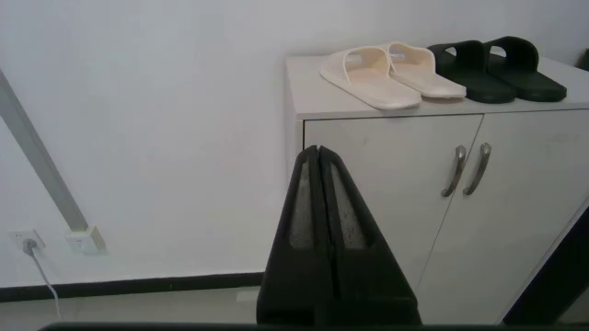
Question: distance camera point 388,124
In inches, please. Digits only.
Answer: 14.5

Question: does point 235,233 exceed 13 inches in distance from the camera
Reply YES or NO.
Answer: YES

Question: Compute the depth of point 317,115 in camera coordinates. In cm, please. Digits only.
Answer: 34.7

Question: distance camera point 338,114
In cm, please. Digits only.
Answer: 35.1

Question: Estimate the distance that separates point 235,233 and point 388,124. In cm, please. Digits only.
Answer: 56.5

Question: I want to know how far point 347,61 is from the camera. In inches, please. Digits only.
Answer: 16.7

